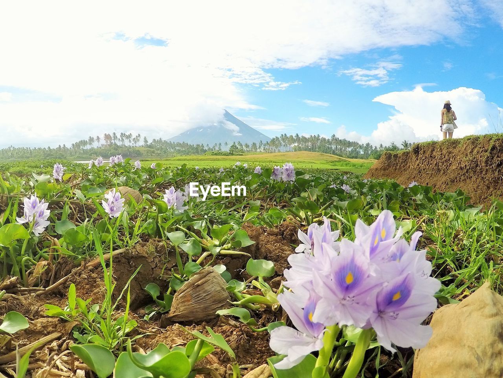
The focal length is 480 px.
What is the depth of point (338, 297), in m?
0.352
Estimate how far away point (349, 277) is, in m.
0.352
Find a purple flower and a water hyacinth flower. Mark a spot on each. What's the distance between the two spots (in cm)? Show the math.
Purple flower: at (346, 288), depth ≈ 35.3 cm
Water hyacinth flower: at (357, 289), depth ≈ 35.2 cm
Offset across the image ≈ 0.8 cm
Depth offset = 35.3 - 35.2 = 0.1 cm
Straight-line distance = sqrt(offset across the image^2 + depth offset^2) = sqrt(0.8^2 + 0.1^2) = 0.8 cm
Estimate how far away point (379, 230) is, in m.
0.376
